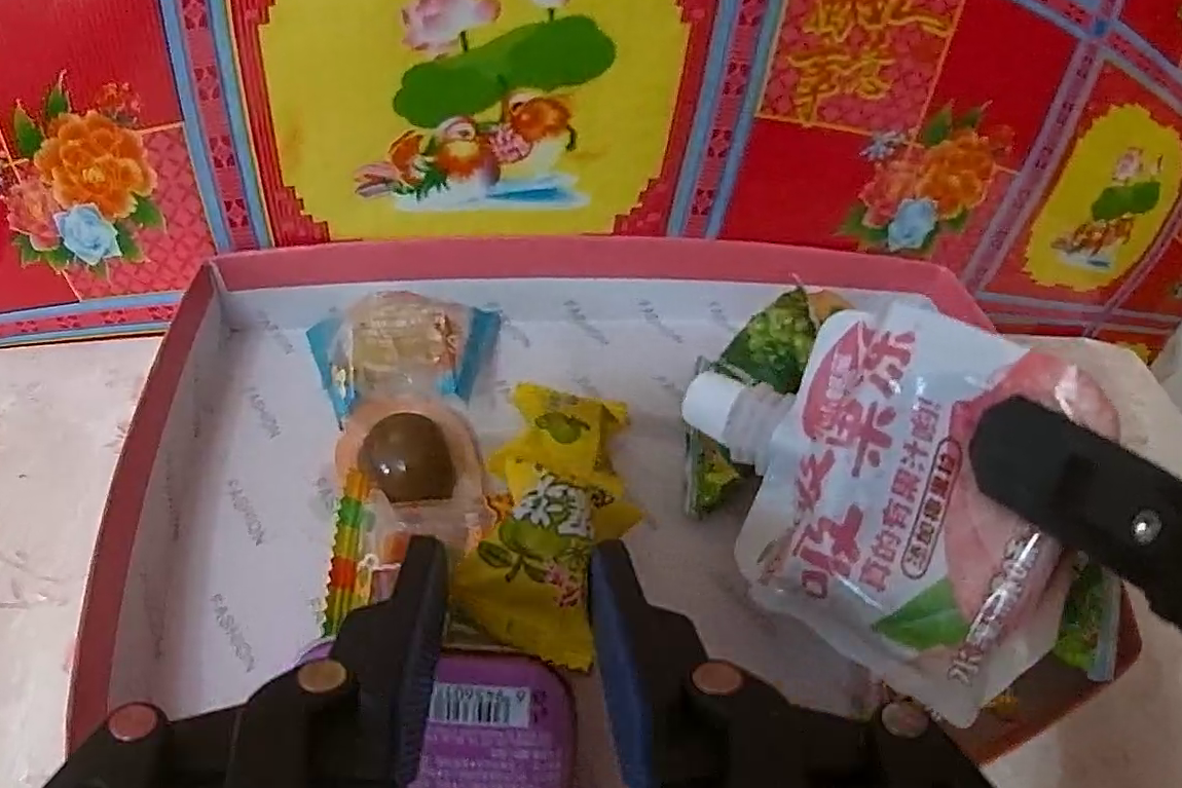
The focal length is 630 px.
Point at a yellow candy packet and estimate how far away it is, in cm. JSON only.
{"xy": [522, 585], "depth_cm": 11.7}
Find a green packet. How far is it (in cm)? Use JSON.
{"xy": [773, 344], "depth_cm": 16.5}
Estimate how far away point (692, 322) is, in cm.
21.9
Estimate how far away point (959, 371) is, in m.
0.097
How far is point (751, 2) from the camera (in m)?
0.138
